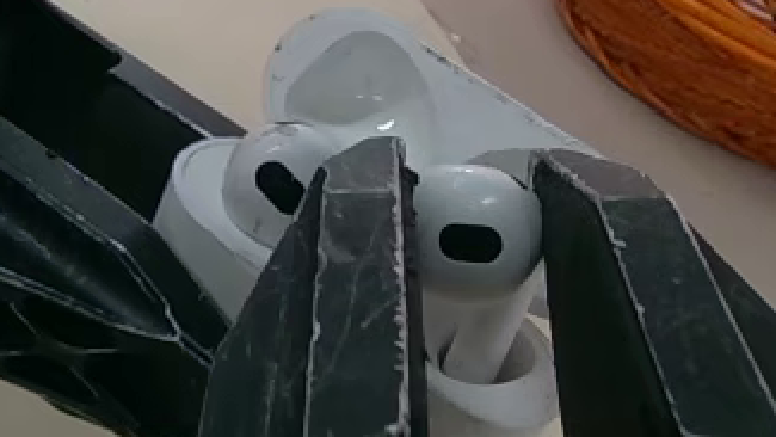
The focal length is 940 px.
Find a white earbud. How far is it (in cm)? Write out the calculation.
Position in the image: (273, 168)
Endpoints: (237, 225), (303, 125)
Size in pixels = sqrt((303 - 237)^2 + (225 - 125)^2) = 120 px
Actual size: about 1.3 cm
Depth = focal length * actual size / size in pixels = 940 * 1.3 / 120 = 10.2 cm
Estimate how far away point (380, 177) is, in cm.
8.8
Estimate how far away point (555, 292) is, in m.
0.090
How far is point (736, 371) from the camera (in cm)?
6.4
